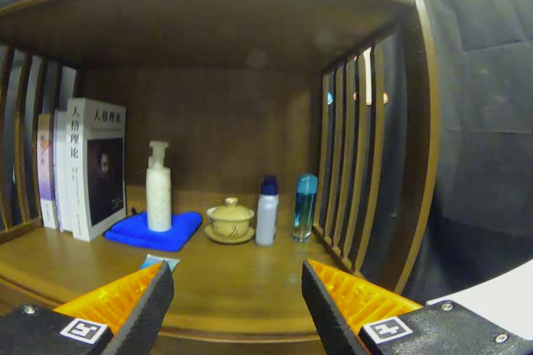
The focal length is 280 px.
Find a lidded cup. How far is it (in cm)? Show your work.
Location: (230, 221)
Endpoints: (209, 221), (250, 221)
Span in pixels = 250 − 209 = 41 px
Physical span ≈ 6.7 cm
Depth = focal length × physical span ÷ span in pixels = 280 × 6.7 ÷ 41 = 45.8 cm
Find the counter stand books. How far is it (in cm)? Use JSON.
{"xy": [95, 168], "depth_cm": 42.0}
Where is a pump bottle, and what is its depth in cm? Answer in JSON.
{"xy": [159, 189], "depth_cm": 44.8}
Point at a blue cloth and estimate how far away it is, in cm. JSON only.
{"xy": [151, 239], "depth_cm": 40.7}
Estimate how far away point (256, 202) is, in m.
0.552
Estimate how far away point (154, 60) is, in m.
0.481
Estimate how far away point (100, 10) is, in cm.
24.6
